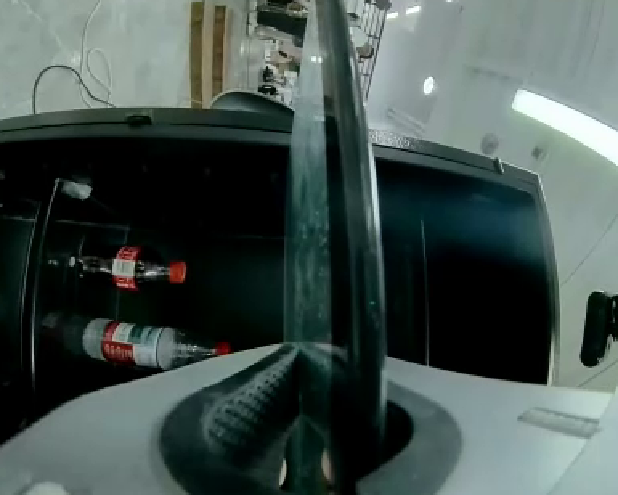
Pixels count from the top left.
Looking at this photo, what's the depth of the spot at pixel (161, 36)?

around 894 mm

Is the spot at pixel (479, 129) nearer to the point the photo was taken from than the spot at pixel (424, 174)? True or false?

false

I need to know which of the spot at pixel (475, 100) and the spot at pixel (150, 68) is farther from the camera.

the spot at pixel (475, 100)

